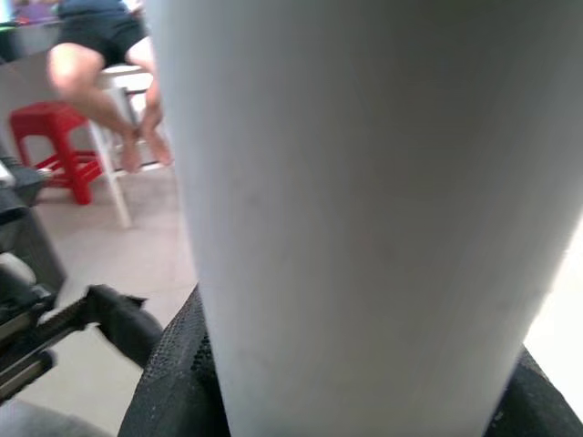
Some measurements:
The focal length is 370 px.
The camera sees the spot at <284, 344> at a depth of 0.06m.
The camera sees the spot at <109, 290> at a depth of 0.19m.
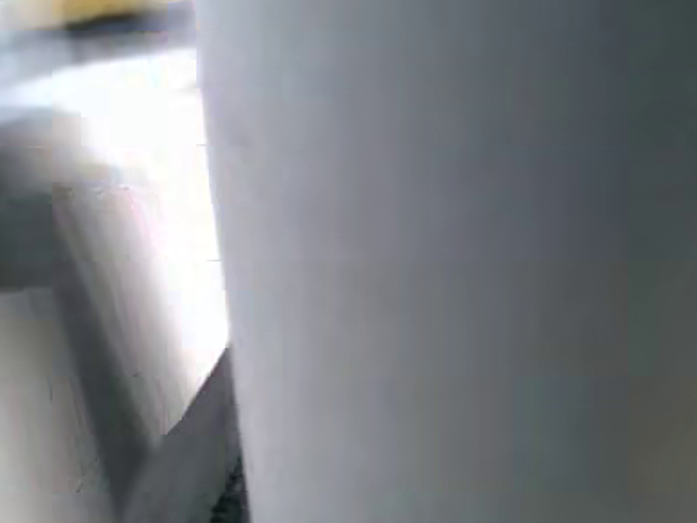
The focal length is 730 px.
The camera sees the spot at <660, 202> at a depth of 0.04m.
The camera sees the spot at <544, 482> at a depth of 0.06m.
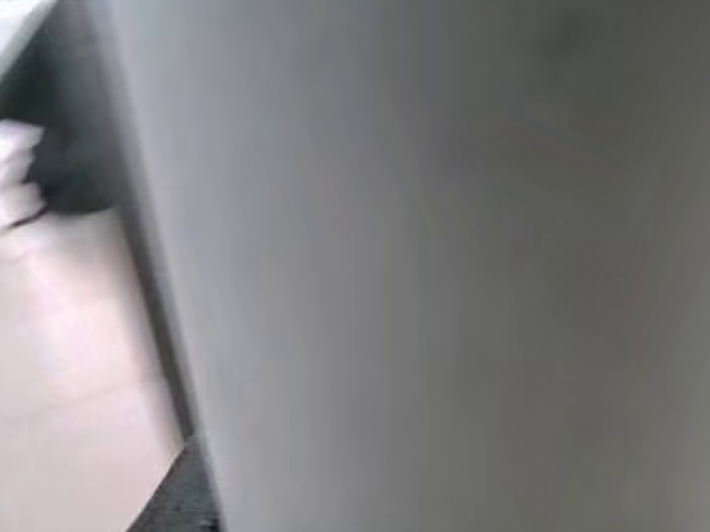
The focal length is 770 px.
The camera sees the spot at <281, 330> at a depth of 0.05m.
The camera sees the leg at <532, 252> at a depth of 0.04m.
